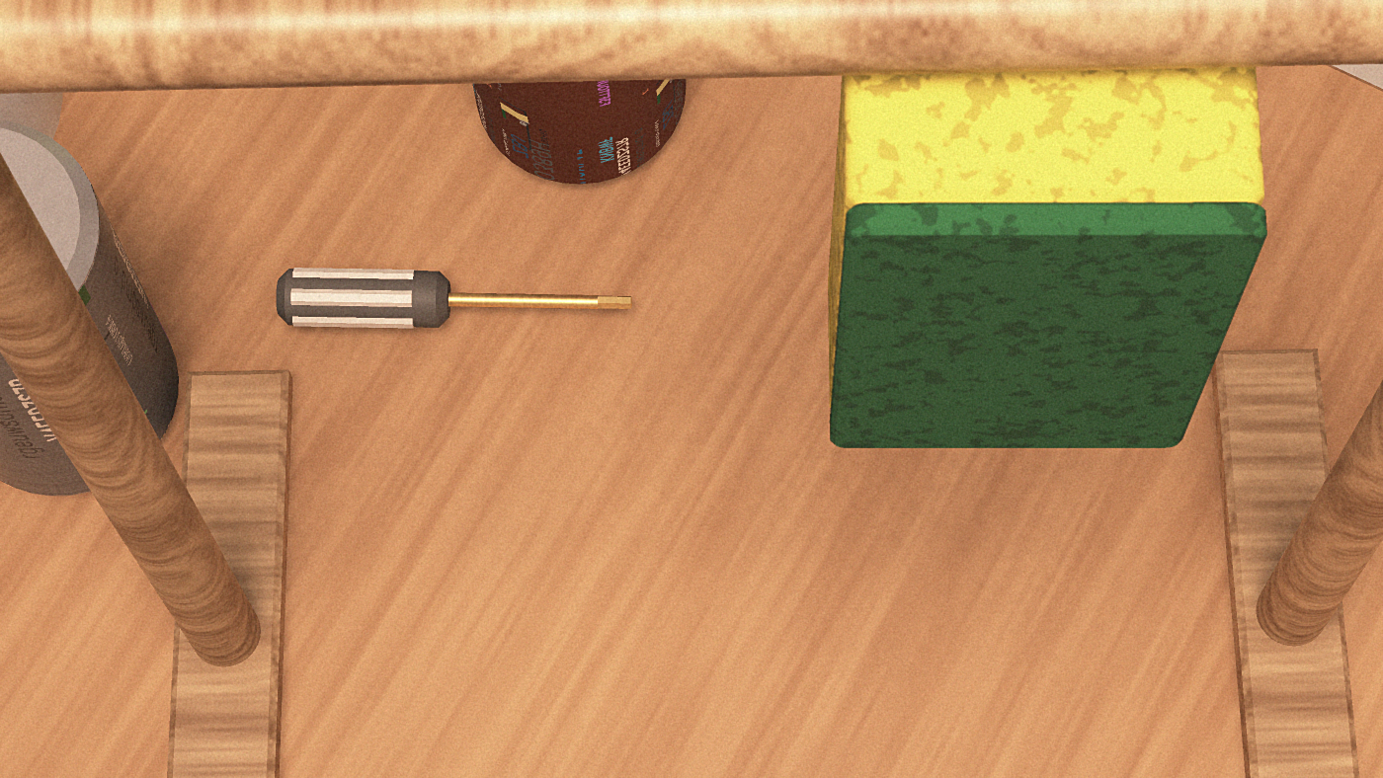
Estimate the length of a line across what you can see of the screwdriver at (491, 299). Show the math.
Physical size ≈ 10.4 cm
Opposite edges: (276, 296), (631, 302)
Size in pixels = sqrt((631 - 276)^2 + (302 - 296)^2) = 355 px
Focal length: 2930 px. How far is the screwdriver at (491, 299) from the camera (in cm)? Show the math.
Depth = focal length * physical size / size in pixels = 2930 * 10.4 / 355 = 85.8 cm
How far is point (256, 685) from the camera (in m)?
0.821
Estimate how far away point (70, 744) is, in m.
0.828
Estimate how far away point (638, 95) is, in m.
0.840
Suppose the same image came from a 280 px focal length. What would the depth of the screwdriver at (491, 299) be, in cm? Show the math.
Depth = focal length * physical size / size in pixels = 280 * 10.4 / 355 = 8.2 cm
